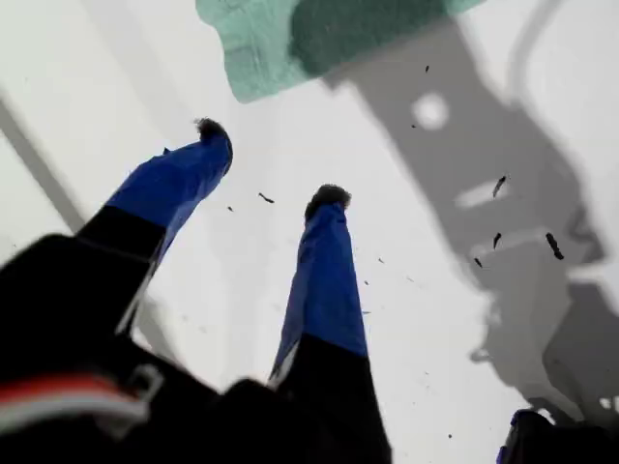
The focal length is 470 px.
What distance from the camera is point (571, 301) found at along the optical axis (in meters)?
0.243

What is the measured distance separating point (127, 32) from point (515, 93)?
202 millimetres

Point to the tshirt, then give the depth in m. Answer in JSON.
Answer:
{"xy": [262, 49], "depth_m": 0.235}

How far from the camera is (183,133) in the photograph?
0.936 feet

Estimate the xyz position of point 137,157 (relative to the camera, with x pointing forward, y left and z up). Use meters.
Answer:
(0.313, 0.110, 0.049)

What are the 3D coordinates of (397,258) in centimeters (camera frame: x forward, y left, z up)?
(27.4, -5.3, -1.5)

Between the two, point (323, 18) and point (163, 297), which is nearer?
point (323, 18)

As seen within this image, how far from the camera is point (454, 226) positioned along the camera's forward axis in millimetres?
248

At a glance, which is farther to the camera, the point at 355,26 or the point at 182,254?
the point at 182,254

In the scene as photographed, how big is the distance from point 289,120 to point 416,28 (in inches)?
3.09

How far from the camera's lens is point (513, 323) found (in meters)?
0.266

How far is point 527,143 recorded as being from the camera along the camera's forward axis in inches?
8.28

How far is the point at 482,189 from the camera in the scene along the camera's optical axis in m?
0.230

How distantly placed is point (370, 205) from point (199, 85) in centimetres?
11.5

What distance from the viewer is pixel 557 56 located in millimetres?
188

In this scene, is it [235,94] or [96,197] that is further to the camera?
[96,197]

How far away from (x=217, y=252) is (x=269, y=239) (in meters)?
0.048

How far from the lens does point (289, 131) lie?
25.5 cm
